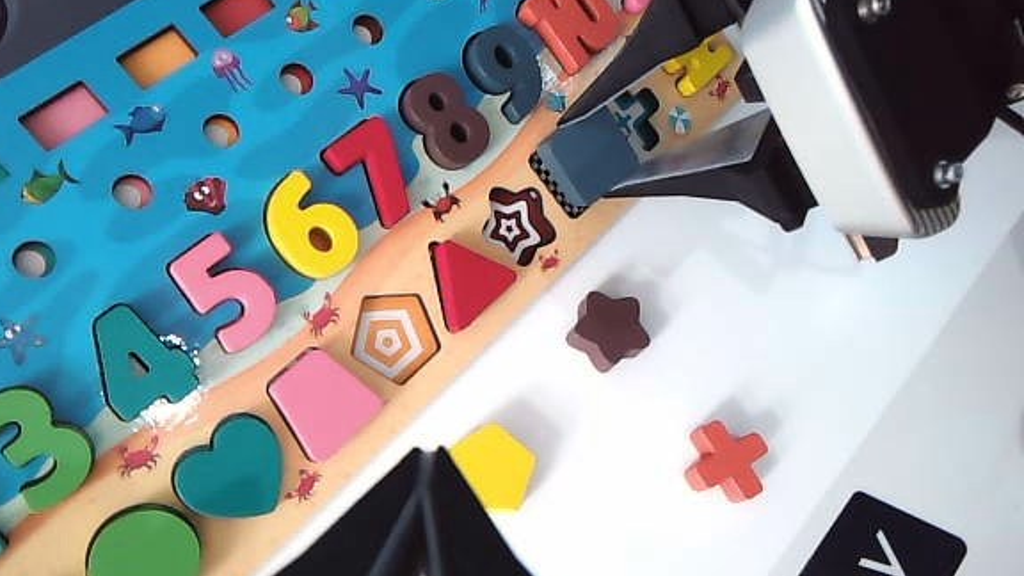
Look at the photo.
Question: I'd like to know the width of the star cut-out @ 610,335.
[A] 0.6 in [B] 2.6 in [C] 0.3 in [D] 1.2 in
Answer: D

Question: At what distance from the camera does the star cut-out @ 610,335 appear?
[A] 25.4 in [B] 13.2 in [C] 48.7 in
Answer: B

